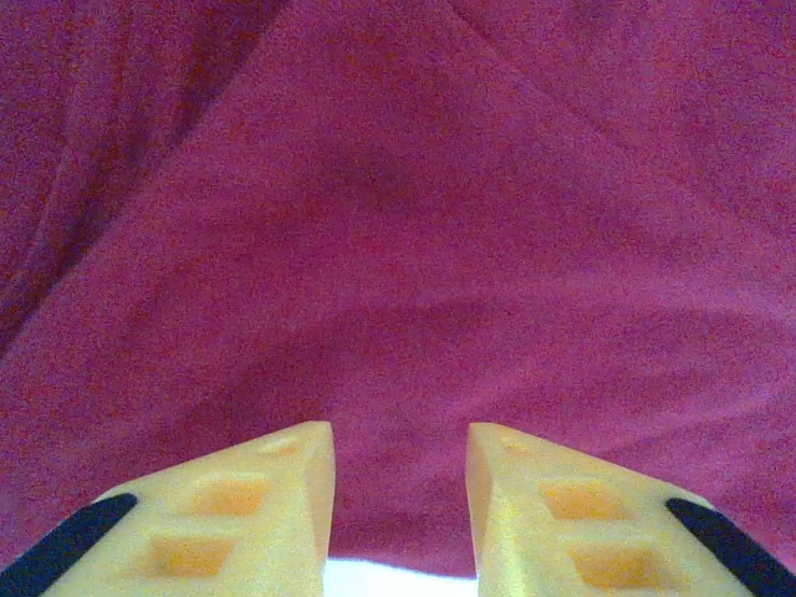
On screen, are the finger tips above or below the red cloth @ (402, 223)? below
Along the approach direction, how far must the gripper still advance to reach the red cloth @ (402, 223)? 0.023 meters
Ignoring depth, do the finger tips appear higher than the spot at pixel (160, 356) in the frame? no
